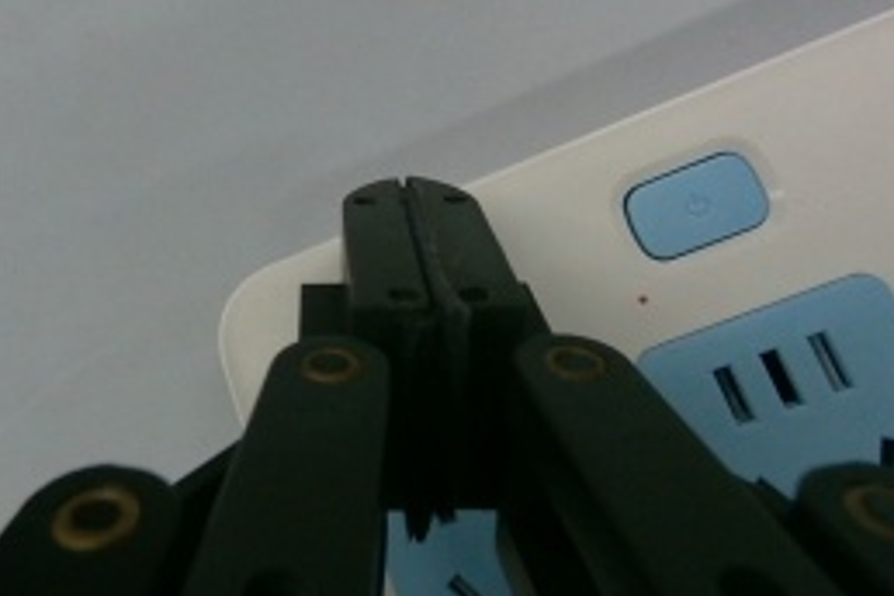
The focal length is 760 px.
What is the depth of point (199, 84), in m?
0.161
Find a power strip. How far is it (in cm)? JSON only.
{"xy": [836, 192], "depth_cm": 10.1}
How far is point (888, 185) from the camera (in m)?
0.099
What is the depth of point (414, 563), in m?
0.101
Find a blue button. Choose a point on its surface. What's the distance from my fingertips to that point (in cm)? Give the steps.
Where the fingertips would meet: pixel (407, 241), depth ≈ 11.4 cm
Blue button: pixel (701, 202), depth ≈ 10.5 cm
Forward = object depth - fingertip depth = 10.5 - 11.4 = -0.9 cm
Right of the fingertips ≈ 4.0 cm
Down from the fingertips ≈ -0.6 cm
Distance = √(forward² + right² + down²) = √((-0.9)² + 4.0² + (-0.6)²) = 4.1 cm
